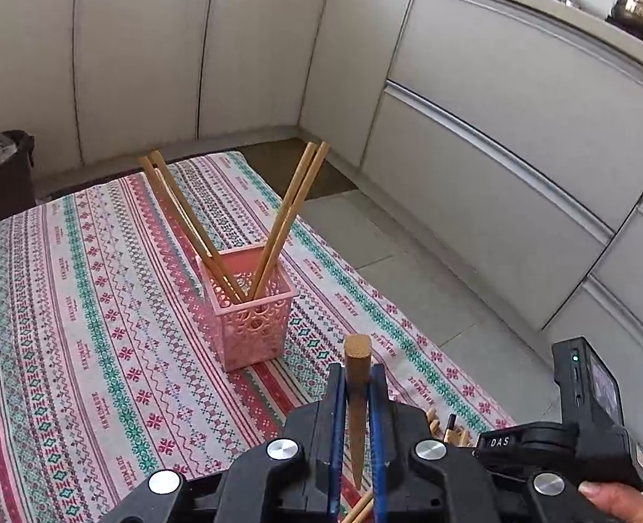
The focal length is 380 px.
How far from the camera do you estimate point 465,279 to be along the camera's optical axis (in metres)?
0.97

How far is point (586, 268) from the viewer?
0.65m

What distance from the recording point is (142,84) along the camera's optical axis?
0.93 m

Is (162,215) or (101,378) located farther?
(162,215)

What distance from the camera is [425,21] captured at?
79.3 centimetres

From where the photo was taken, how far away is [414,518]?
0.06 metres

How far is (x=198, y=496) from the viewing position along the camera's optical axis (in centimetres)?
6.6

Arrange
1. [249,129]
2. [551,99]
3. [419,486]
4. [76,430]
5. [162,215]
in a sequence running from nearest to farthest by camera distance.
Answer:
1. [419,486]
2. [76,430]
3. [162,215]
4. [551,99]
5. [249,129]

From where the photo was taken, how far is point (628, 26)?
1.786 feet

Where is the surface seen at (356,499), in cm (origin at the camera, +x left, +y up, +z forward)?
(-2.6, -20.6, 28.3)

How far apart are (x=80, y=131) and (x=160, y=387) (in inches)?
36.84

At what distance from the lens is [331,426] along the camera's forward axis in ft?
0.27

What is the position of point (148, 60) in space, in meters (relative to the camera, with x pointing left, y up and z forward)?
(0.505, 0.570, 0.892)

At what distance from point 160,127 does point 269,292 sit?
3.106 ft

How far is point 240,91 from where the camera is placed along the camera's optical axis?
3.775 ft

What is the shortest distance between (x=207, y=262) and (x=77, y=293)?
0.671 feet

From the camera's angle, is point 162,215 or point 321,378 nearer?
point 321,378

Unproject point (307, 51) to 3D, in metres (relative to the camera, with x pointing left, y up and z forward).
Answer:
(0.063, 0.723, 1.170)

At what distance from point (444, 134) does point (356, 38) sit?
431mm

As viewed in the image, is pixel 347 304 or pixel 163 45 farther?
pixel 163 45

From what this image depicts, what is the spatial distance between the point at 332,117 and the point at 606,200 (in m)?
0.89

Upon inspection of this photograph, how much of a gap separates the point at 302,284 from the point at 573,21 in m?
0.69

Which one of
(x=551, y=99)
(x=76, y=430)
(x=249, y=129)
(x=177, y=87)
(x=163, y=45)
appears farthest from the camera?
(x=249, y=129)
